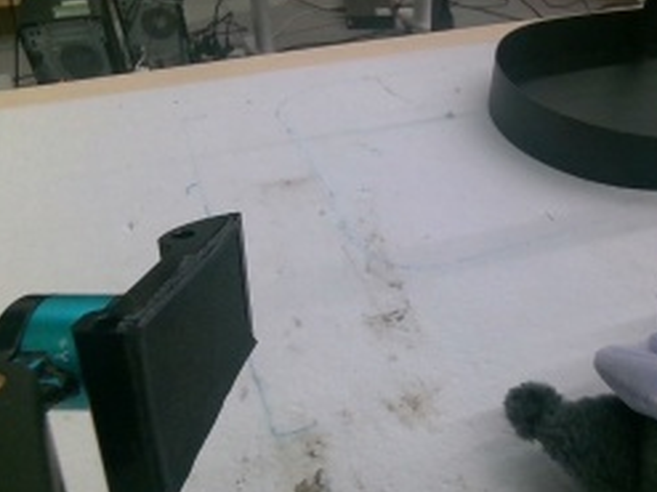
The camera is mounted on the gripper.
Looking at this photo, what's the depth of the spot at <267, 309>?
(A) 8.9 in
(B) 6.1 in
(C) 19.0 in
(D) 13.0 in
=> A
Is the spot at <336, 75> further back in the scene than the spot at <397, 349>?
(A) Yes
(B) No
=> A
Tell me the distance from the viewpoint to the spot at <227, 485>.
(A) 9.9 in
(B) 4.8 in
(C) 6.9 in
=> C
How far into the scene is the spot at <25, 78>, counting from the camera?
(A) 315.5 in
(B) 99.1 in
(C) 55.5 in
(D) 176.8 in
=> C
